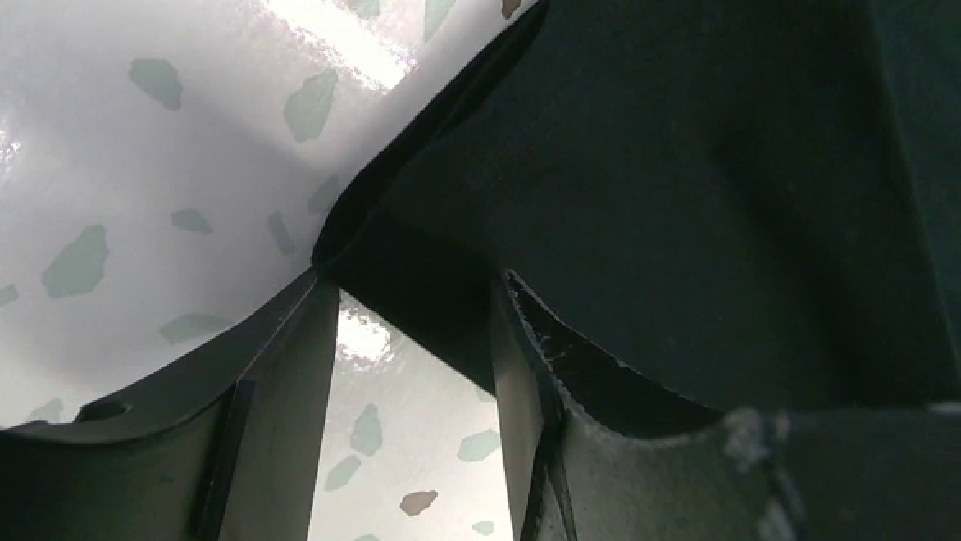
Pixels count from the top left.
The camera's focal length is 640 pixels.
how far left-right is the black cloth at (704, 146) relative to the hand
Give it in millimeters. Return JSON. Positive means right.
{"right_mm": 82}
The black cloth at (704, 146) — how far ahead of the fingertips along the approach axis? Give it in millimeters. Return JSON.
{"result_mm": 47}
